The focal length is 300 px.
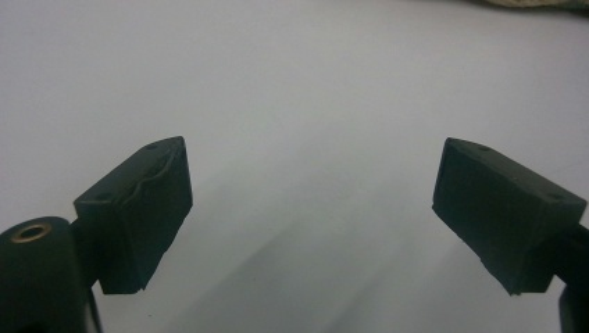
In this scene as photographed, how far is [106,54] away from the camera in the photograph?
21.1 cm

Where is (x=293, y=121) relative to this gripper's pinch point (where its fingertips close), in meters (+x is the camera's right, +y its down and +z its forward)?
(-0.005, -0.021, 0.060)

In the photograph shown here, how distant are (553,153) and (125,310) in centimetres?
20.7

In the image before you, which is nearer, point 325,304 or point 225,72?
point 325,304

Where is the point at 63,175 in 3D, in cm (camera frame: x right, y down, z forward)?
(-11.6, 0.4, 15.0)

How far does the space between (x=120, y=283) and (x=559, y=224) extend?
0.311 feet

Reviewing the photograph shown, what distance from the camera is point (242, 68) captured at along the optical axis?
0.196 meters

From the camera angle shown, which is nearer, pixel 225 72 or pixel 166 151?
pixel 166 151

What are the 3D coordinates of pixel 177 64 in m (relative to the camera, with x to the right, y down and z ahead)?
(-0.079, -0.069, 0.201)

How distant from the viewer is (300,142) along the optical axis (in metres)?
0.159

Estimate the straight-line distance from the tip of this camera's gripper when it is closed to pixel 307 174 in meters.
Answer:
0.040

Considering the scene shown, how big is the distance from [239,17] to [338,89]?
0.365ft

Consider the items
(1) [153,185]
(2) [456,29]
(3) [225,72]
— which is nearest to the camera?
(1) [153,185]

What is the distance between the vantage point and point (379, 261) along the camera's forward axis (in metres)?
0.121

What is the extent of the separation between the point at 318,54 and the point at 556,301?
0.575 feet

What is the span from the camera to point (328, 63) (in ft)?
0.647

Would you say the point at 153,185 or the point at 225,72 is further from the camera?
the point at 225,72

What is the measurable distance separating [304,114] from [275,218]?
0.066 metres

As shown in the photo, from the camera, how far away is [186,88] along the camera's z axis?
0.187 metres

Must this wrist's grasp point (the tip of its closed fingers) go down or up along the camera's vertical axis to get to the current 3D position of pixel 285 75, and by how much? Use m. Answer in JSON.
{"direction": "up", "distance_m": 0.053}

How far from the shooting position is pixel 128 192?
6.7 centimetres

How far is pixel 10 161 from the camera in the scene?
0.156 m

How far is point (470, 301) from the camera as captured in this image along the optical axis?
0.365 ft

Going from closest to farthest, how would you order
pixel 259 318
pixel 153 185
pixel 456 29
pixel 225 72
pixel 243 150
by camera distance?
pixel 153 185 < pixel 259 318 < pixel 243 150 < pixel 225 72 < pixel 456 29

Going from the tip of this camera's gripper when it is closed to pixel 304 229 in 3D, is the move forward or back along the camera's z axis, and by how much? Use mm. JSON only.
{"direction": "forward", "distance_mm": 23}

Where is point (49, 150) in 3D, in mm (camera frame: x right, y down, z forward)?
(-132, -9, 160)

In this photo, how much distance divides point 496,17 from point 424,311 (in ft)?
0.754
